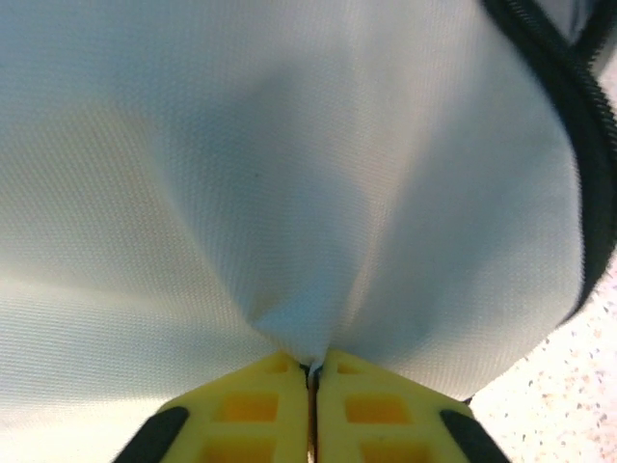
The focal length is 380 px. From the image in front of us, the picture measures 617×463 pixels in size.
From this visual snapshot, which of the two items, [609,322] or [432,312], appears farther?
[609,322]

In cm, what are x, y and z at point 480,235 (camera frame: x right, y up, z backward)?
(4.6, -0.1, -9.9)

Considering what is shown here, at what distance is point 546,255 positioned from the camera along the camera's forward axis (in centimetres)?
9.8

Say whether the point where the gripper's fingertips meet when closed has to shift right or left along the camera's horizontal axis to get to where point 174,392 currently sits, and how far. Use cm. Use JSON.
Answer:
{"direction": "left", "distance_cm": 3.8}

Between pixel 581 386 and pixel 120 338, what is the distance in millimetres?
176

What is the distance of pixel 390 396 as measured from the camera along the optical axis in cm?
6.9

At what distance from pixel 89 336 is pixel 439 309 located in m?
0.09

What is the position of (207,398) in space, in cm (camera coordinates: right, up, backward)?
(-1.8, -3.0, -6.6)

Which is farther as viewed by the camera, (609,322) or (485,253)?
(609,322)

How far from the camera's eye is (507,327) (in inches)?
3.72

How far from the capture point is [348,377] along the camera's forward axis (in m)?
0.07

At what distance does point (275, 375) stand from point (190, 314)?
0.106 ft

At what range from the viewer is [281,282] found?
89mm

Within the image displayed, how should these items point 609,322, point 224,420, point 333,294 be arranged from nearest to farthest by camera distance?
point 224,420 → point 333,294 → point 609,322

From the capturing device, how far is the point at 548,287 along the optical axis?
9.7 centimetres

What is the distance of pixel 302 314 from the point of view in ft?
0.28

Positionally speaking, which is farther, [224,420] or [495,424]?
[495,424]

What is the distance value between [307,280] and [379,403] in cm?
3.1

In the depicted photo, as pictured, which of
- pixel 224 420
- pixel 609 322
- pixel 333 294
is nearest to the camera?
pixel 224 420

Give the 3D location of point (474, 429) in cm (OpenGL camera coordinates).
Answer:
(2.6, -3.1, -5.8)

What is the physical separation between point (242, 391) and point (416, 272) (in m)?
0.05

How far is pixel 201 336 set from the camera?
0.10 metres

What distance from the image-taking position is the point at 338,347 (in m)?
0.09

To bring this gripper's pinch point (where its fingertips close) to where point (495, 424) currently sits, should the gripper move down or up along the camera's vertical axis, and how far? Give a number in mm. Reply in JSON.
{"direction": "down", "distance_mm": 47}

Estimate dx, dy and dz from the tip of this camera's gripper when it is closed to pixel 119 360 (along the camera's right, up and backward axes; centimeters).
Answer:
(-5.2, 0.0, -0.6)

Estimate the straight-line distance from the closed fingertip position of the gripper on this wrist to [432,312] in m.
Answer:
0.03
